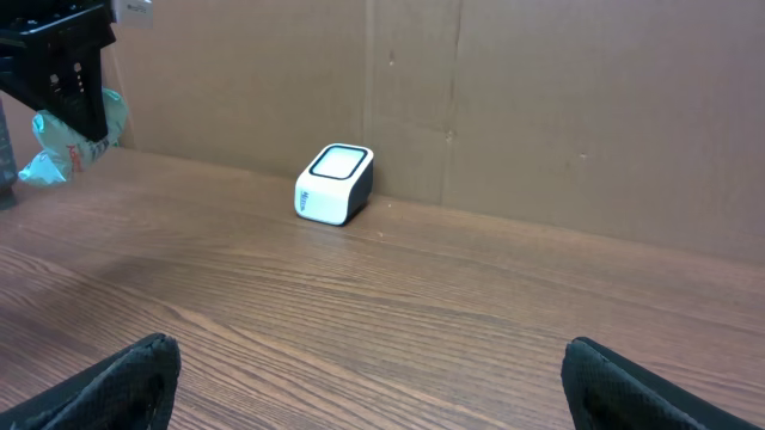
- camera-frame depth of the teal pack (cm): 31.2
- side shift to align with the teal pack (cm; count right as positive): -25.3
